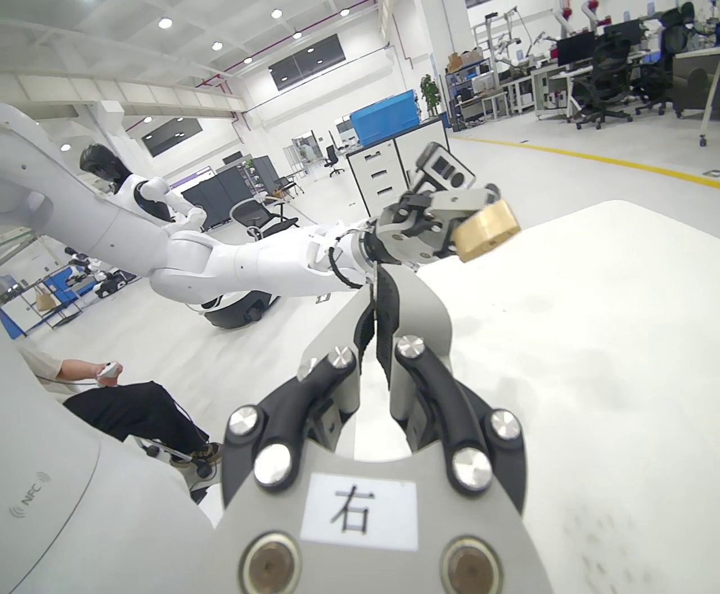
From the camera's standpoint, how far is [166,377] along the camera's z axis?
2.21 meters

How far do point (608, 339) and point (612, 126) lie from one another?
4185mm

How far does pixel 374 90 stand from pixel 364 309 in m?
7.24

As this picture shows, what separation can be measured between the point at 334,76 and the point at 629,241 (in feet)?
23.10

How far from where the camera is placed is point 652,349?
28.5 centimetres

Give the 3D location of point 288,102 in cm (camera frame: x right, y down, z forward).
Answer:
(-178.4, -407.9, 586.7)

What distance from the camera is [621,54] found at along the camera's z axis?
284.5 centimetres

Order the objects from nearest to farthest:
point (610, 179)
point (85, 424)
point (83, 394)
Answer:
point (85, 424)
point (83, 394)
point (610, 179)

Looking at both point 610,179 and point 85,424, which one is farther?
point 610,179

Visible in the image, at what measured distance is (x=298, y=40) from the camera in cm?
552.5

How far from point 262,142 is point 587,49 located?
6019 millimetres

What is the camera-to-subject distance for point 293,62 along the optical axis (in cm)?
567.6

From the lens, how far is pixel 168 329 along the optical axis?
3.07 meters

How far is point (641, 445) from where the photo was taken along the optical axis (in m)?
0.22

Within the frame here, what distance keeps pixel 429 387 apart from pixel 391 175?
2.17 meters

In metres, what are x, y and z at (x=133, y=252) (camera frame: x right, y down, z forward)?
(-0.330, -0.045, 0.357)

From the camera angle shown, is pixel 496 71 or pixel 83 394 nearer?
pixel 83 394

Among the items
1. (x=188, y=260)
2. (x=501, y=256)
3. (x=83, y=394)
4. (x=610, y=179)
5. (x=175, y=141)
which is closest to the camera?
(x=188, y=260)

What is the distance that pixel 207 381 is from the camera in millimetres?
1901

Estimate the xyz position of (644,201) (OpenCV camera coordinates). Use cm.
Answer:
(178.5, -53.7, 164.8)

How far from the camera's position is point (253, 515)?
0.05 m

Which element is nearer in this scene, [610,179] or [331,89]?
[610,179]

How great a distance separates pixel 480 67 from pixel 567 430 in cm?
661.0
